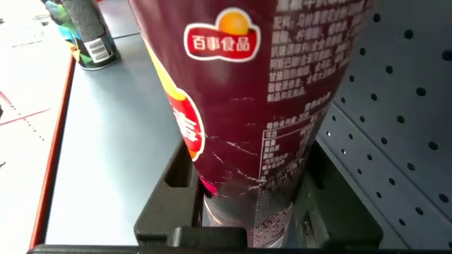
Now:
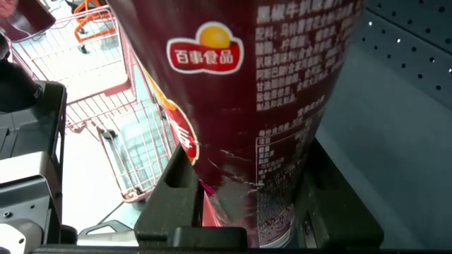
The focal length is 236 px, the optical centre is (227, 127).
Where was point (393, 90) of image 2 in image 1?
hidden
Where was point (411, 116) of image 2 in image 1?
hidden
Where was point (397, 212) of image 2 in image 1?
out of view
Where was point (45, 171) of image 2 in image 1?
out of view
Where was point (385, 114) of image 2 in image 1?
hidden
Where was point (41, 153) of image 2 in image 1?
out of view
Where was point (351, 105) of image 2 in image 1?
hidden
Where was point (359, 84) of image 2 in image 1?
hidden
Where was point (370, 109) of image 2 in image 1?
hidden
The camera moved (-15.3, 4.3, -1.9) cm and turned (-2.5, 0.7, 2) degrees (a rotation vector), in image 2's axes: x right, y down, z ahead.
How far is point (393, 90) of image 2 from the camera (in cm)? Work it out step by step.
In image 1: hidden, so can't triangulate
Depth by eye ≈ 28.5 cm
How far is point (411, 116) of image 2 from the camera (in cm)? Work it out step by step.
In image 1: hidden, so can't triangulate
Depth by eye ≈ 26.0 cm
